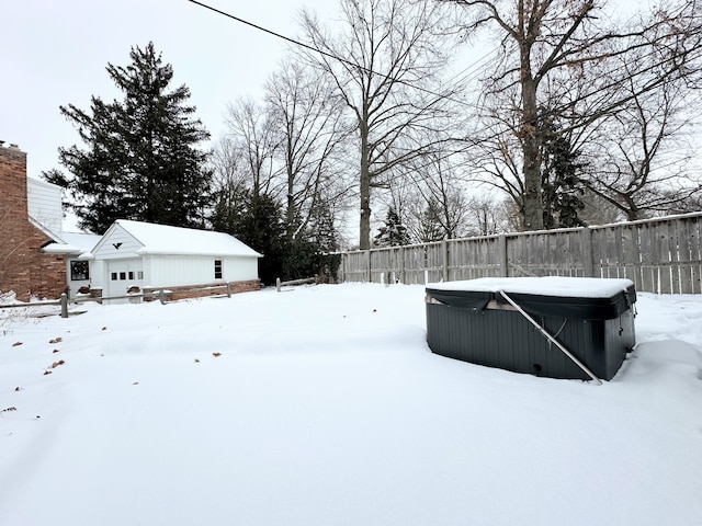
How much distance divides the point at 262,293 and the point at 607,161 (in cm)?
1564

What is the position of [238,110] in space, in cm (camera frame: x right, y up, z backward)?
(-878, 1195, -2456)

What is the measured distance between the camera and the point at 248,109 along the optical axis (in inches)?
962

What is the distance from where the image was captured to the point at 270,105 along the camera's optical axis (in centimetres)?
2208

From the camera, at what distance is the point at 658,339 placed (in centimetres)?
375

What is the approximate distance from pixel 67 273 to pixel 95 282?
2.01 metres

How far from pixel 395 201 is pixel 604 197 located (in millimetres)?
16096

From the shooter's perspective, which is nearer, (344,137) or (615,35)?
(615,35)

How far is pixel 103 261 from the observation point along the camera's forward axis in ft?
47.1

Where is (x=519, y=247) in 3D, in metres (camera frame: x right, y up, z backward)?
(4.33, 0.41, -8.08)

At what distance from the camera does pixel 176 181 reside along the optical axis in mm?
22438

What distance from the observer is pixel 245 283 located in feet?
55.8

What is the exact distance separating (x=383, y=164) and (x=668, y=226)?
42.4 ft

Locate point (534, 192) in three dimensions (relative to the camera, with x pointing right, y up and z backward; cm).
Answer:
(545, 210, -934)

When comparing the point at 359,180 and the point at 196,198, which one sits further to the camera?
the point at 196,198

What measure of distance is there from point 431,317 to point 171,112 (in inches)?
1048

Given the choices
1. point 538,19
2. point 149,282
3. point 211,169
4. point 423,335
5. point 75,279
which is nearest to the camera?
point 423,335

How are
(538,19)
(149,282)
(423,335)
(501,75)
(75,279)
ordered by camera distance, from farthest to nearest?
(75,279)
(149,282)
(501,75)
(538,19)
(423,335)

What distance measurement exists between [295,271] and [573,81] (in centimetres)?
1365

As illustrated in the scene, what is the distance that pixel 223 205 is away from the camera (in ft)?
67.9

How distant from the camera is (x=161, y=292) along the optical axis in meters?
10.5

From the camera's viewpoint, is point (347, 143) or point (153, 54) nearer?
point (347, 143)

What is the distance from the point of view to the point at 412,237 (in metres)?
30.0
